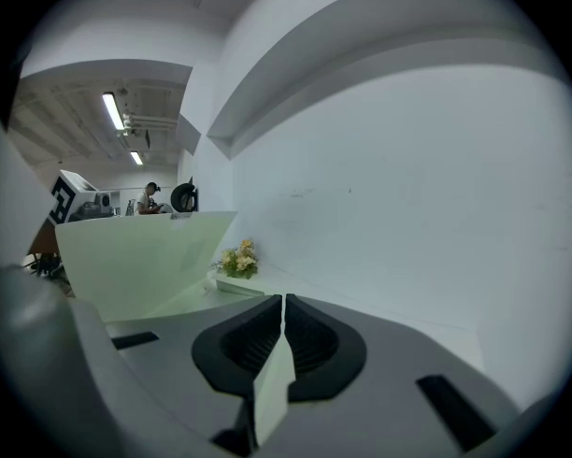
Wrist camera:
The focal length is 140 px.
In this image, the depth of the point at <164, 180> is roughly 373.3 cm.
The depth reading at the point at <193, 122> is 63.8 cm.
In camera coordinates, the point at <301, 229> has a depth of 44.4 cm.
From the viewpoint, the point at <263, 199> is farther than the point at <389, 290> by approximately 31.8 cm.
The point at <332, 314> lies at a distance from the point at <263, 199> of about 55.1 cm.
